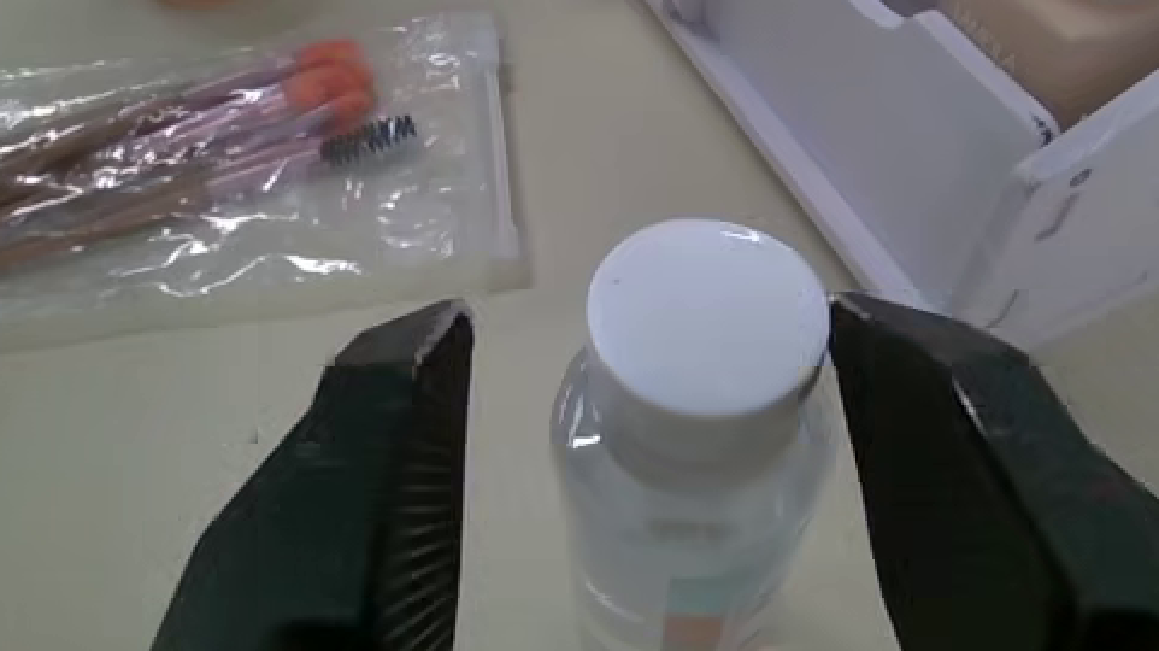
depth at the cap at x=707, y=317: 93 millimeters
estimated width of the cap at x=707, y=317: 23 millimeters
